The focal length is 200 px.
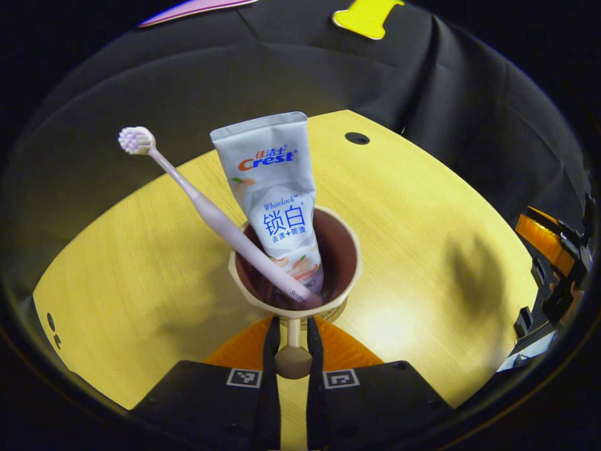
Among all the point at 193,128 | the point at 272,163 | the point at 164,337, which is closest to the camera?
the point at 272,163

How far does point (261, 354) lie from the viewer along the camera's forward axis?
8.5cm

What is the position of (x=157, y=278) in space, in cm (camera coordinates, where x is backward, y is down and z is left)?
(-20.4, 7.7, 18.6)

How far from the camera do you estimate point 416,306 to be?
0.649ft

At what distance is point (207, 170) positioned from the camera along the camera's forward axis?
0.974 feet

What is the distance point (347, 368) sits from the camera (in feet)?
0.227

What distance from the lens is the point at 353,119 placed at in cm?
42.6

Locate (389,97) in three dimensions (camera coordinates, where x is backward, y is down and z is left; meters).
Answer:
(-0.446, -0.442, -0.271)

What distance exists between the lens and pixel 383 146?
368mm

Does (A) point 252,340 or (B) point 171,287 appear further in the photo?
(B) point 171,287

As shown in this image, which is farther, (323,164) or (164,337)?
(323,164)

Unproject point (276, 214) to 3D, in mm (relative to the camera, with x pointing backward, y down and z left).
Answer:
(-105, -7, 13)

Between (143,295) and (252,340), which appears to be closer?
(252,340)

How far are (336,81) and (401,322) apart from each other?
0.503 meters

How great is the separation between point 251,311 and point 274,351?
112mm

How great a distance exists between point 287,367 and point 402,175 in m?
0.360

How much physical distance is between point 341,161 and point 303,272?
10.34 inches

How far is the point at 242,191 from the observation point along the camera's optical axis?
98mm

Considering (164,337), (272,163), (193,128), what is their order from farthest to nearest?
1. (193,128)
2. (164,337)
3. (272,163)

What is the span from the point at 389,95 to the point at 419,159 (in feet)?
0.951

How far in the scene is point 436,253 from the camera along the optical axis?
239 mm

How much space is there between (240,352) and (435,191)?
1.278 feet

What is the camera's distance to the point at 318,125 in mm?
389
